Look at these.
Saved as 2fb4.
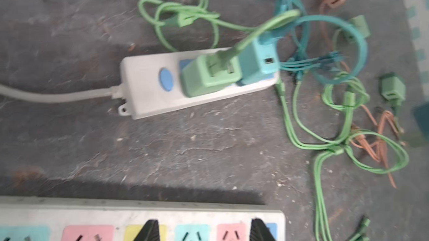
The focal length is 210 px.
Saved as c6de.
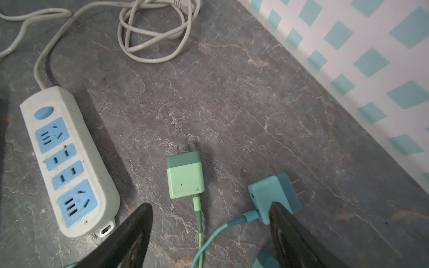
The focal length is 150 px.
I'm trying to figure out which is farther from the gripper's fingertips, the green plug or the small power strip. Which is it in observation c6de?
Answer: small power strip
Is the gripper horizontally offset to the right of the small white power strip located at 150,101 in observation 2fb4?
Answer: yes
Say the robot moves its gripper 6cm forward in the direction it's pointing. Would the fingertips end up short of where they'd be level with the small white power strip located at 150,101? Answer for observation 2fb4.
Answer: yes
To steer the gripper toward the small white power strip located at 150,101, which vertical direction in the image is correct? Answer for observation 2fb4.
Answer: up
